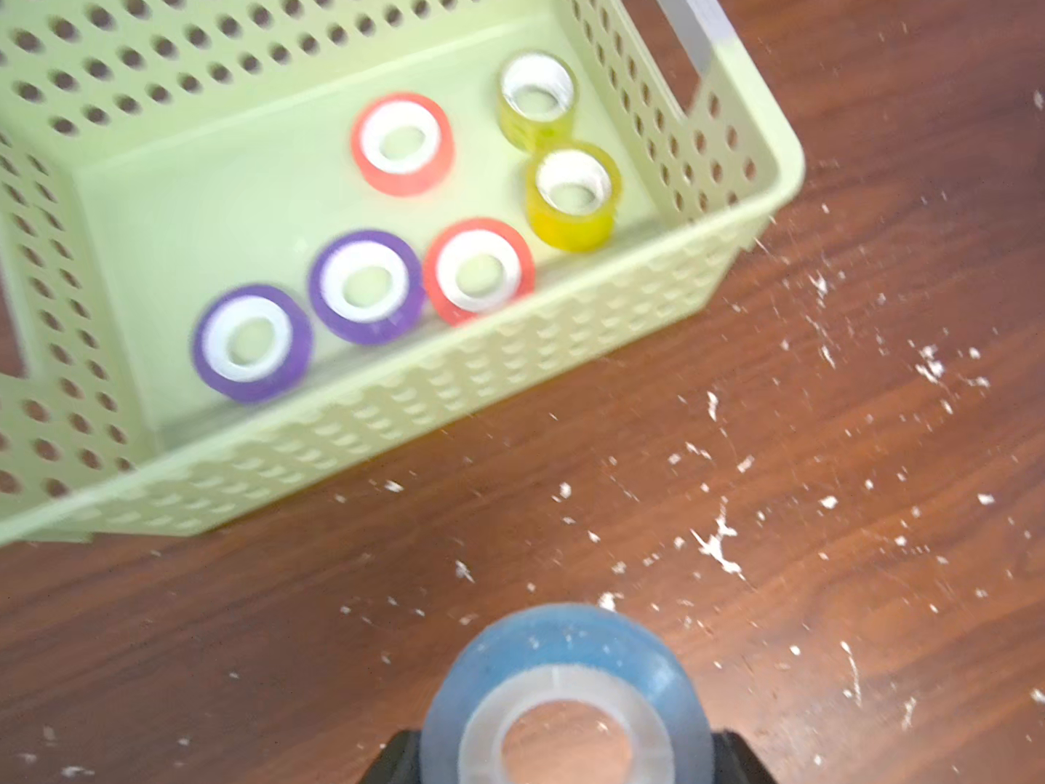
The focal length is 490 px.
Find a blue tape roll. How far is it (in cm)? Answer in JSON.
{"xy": [559, 652], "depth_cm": 8.0}
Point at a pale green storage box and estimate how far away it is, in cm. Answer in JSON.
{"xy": [137, 125], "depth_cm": 24.3}
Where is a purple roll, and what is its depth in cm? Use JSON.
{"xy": [259, 380], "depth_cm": 22.6}
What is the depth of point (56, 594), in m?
0.212
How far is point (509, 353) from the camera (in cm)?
18.9
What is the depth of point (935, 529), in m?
0.238
